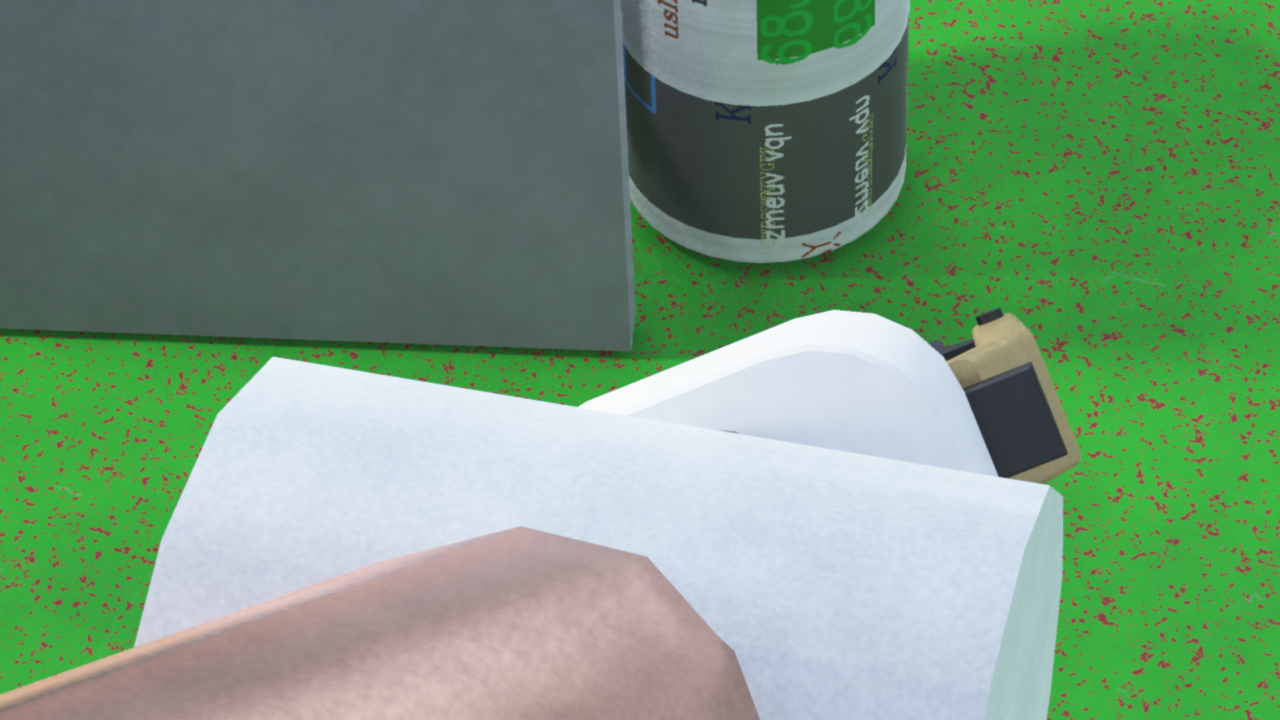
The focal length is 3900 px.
Ranking point column 585, row 317 and point column 207, row 572 by distance from the camera, which comes out farther?
point column 585, row 317
Which one is more in the foreground, point column 549, row 631 or point column 523, row 303?
point column 549, row 631
Let me know the depth of point column 711, row 653. (Unit: mm) Digits only.
362
For the log: distance between point column 523, row 303 and point column 711, row 653 (mm)? Digits only.
627
